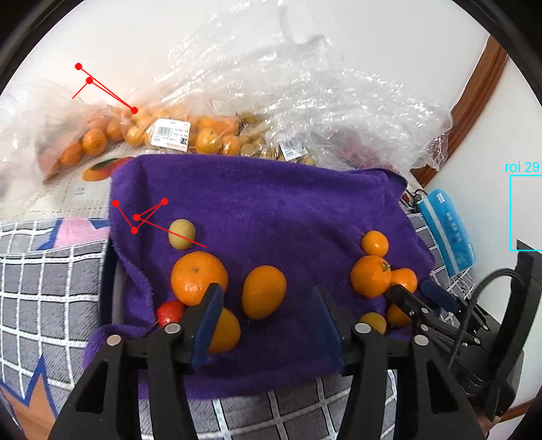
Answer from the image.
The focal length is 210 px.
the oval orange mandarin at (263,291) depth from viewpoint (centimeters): 14.3
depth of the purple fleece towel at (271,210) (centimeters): 22.0
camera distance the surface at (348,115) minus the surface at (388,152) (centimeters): -3.6
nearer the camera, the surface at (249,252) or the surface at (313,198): surface at (249,252)
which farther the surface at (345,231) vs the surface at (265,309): surface at (345,231)
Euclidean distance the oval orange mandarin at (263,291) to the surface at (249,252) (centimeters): 5.0
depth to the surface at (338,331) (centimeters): 7.4
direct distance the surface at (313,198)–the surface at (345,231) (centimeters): 5.4
